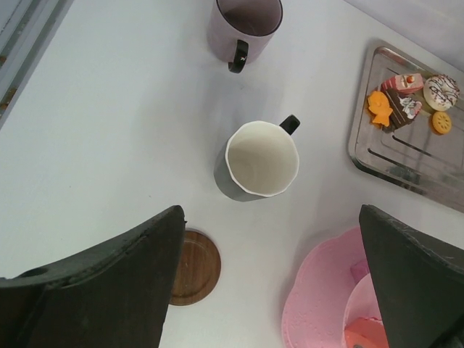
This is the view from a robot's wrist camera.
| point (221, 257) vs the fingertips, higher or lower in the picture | lower |
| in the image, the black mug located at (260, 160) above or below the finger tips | above |
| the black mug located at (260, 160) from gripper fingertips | 0.27 metres |
